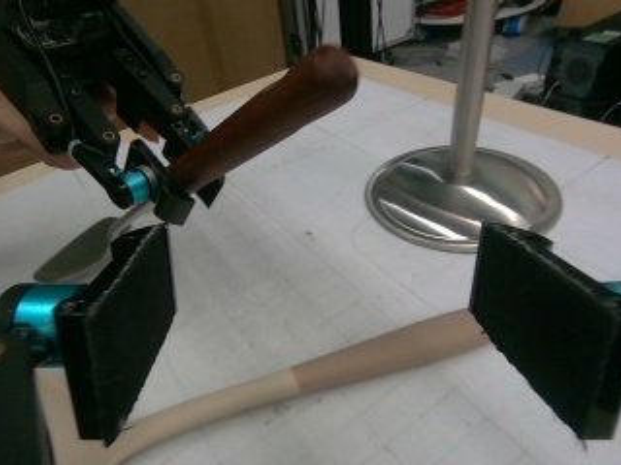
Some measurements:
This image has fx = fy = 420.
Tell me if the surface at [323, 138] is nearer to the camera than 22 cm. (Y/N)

N.

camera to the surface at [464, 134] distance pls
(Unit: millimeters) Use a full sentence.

The range from the camera to the surface at [464, 134] is 313 mm.

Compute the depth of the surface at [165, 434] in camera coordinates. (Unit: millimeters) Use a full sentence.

Measured from the camera, the surface at [165, 434] is 207 mm away.

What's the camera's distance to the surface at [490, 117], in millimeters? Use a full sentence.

The z-distance from the camera to the surface at [490, 117] is 456 mm.

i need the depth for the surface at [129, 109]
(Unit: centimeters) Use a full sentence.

The surface at [129, 109] lies at roughly 22.3 cm from the camera.

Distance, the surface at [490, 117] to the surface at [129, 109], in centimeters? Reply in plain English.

Straight-line distance, the surface at [490, 117] to the surface at [129, 109]: 37.4 cm.

